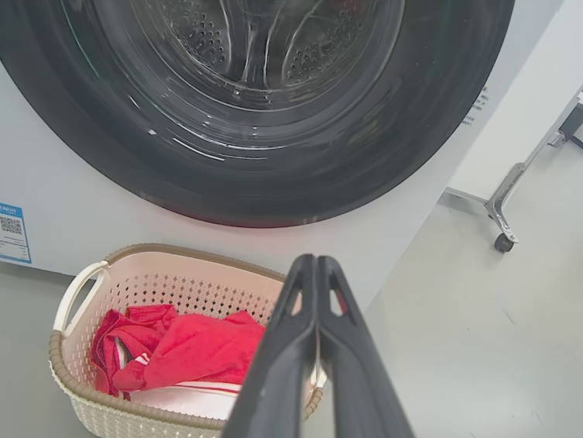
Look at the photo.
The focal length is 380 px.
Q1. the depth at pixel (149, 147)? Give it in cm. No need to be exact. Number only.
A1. 43

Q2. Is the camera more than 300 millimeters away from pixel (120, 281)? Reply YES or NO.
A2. YES

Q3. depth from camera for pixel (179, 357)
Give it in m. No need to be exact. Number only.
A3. 0.43

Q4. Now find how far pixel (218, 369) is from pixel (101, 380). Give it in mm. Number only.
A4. 129

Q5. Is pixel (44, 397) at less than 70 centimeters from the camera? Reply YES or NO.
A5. YES

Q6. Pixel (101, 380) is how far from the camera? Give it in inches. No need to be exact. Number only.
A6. 17

